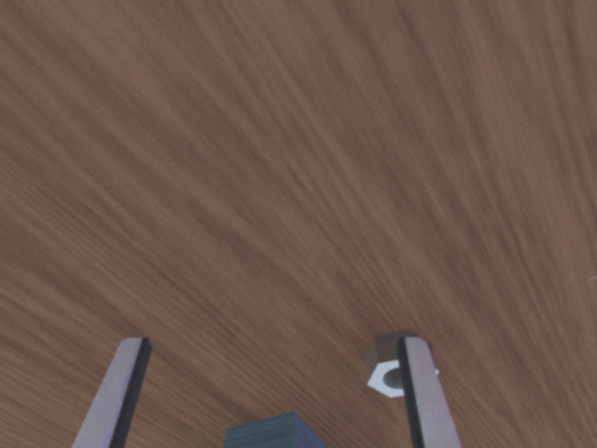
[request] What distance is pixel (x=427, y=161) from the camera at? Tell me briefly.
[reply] About 0.108 meters.
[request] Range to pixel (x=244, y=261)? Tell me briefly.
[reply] 0.128 meters, roughly.
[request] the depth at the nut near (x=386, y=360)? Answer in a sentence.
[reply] It's 0.140 meters away.
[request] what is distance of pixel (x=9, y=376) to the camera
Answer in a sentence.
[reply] I'd say 0.162 meters.
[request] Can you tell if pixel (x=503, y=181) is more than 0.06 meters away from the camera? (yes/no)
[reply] Yes.
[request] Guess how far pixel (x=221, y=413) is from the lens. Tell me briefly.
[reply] 0.177 meters from the camera.
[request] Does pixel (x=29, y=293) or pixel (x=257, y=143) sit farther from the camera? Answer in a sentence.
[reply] Pixel (x=29, y=293) is the more distant one.
